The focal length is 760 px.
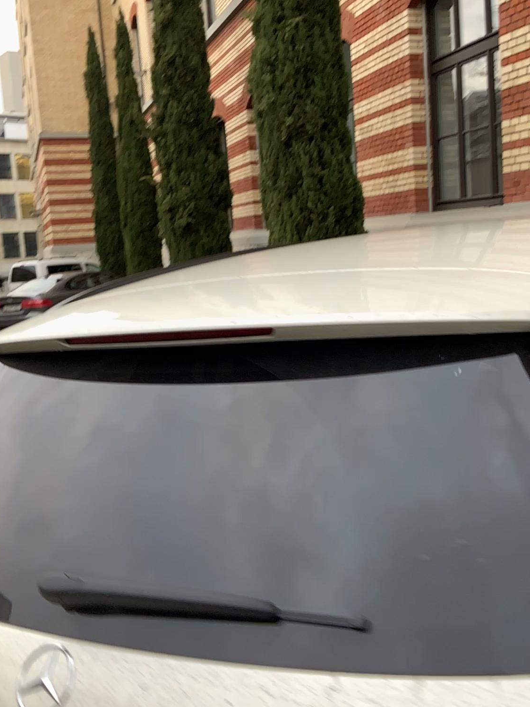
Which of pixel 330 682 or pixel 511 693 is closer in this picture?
pixel 511 693

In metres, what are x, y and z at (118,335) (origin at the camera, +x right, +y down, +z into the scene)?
(-0.21, -0.03, 1.10)

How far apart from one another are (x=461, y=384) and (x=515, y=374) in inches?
2.6

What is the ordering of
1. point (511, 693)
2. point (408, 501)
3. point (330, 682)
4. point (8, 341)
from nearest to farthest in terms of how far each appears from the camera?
point (511, 693), point (330, 682), point (408, 501), point (8, 341)

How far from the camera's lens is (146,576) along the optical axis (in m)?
0.89

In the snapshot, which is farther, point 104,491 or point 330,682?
point 104,491

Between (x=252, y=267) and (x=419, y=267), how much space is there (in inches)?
14.7

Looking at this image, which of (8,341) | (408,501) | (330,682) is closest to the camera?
(330,682)

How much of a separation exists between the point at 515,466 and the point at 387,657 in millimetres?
246

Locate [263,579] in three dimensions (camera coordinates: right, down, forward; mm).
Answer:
(-1, 245, 839)

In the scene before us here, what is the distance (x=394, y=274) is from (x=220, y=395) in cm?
32

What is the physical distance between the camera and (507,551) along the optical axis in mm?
783

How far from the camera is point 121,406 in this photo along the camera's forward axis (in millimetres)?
1092

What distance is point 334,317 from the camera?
0.95m

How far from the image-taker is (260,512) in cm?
89

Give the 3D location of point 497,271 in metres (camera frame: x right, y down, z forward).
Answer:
(0.34, -0.12, 1.09)

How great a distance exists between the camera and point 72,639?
903 millimetres

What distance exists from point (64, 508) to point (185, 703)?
324 millimetres

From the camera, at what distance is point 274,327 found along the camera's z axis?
0.97m

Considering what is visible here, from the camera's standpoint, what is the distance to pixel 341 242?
1.56 metres

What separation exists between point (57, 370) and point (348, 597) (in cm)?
65

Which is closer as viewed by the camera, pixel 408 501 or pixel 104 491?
pixel 408 501

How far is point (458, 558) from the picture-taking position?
790 millimetres
